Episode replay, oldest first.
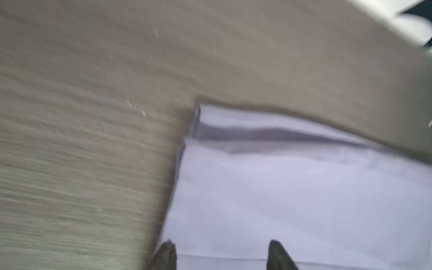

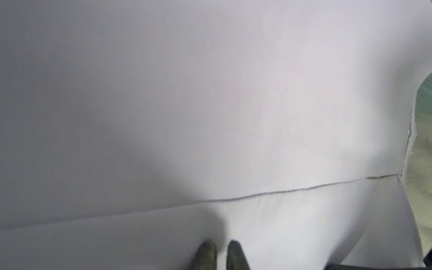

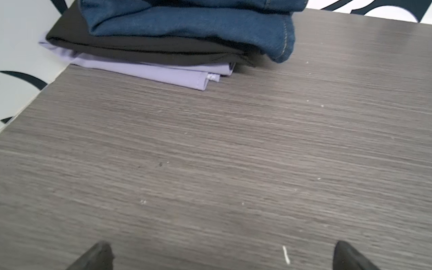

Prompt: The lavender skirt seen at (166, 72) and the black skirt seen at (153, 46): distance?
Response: ~3 centimeters

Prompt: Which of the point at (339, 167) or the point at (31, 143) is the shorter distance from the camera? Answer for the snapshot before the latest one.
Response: The point at (31, 143)

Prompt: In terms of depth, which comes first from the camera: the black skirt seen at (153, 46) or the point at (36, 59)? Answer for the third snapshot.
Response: The black skirt seen at (153, 46)

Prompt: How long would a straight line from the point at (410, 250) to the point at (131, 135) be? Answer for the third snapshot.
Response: ~22 centimeters

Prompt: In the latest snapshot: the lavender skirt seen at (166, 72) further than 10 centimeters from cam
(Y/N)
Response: Y

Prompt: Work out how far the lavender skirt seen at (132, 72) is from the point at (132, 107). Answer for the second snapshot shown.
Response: ~1 centimeter

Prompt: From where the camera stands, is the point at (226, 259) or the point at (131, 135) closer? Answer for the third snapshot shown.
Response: The point at (226, 259)

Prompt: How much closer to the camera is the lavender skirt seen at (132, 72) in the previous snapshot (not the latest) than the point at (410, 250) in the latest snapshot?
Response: 8 centimeters

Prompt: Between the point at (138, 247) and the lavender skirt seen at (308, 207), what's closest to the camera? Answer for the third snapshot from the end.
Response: The point at (138, 247)

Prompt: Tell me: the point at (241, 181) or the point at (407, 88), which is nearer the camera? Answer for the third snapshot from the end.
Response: The point at (241, 181)

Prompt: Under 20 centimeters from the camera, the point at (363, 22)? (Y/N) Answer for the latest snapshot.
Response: N

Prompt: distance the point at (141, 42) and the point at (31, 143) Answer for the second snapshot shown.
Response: ~4 centimeters

